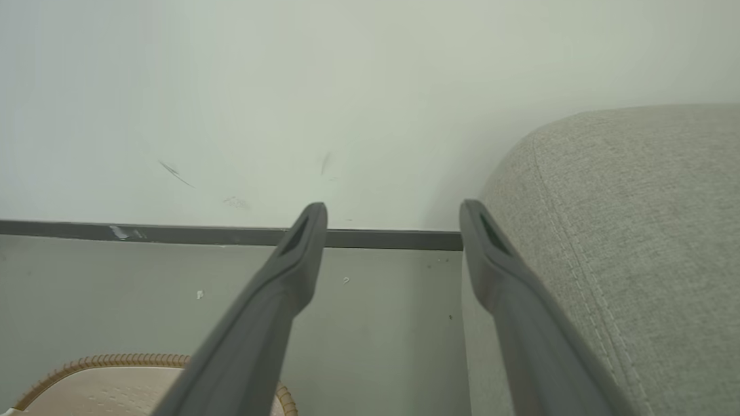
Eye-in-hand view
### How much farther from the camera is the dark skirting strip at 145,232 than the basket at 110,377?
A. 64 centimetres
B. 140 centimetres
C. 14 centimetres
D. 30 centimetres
D

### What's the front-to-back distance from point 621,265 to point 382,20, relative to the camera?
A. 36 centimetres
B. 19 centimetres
B

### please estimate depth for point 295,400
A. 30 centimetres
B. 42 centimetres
B

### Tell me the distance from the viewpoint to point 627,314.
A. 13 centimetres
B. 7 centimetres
A

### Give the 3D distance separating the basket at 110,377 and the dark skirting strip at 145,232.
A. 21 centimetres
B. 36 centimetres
B

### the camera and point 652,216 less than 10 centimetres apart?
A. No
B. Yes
A

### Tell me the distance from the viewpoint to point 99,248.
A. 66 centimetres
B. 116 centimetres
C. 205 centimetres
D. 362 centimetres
A

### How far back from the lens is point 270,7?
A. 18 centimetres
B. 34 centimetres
B

